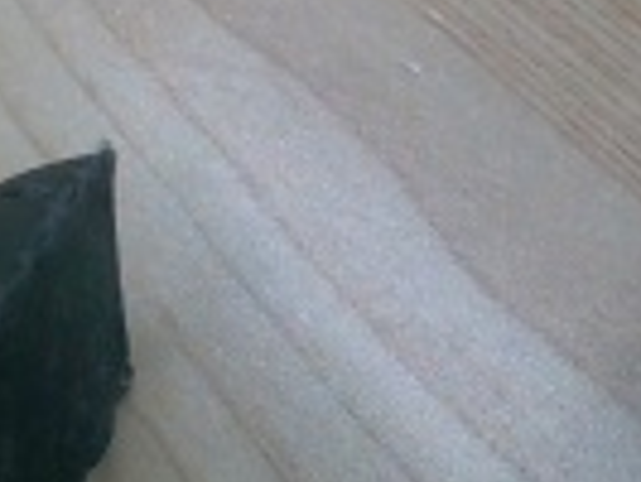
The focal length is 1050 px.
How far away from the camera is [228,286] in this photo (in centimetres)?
11.2

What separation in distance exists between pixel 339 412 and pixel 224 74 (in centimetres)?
4.3

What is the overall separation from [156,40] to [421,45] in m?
0.03

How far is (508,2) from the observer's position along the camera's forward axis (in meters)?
0.13

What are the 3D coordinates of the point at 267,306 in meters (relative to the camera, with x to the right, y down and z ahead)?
(-0.005, 0.007, 0.110)

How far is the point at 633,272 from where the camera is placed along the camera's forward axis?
0.360ft

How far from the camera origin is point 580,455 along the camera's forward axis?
102 millimetres

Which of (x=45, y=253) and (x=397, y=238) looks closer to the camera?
(x=45, y=253)

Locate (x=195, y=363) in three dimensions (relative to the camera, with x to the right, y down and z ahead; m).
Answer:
(-0.012, 0.012, 0.108)

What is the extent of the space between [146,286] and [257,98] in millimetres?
26

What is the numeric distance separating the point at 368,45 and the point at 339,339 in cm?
3.7

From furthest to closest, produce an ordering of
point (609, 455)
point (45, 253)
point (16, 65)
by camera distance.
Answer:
point (16, 65) > point (609, 455) > point (45, 253)

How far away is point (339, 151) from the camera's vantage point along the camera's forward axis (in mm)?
118

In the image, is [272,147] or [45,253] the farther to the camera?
[272,147]

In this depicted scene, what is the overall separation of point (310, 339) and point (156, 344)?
0.02m

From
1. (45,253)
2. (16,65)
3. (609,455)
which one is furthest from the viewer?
(16,65)

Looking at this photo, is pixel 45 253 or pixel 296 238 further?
pixel 296 238

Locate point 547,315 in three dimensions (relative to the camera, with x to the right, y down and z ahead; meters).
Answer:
(0.024, 0.008, 0.108)

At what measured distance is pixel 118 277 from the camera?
9.3 cm

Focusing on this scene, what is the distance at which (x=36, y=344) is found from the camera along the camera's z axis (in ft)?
0.25

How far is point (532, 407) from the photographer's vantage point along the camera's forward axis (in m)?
0.10

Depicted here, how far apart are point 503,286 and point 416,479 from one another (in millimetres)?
22

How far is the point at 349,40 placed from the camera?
0.12 metres
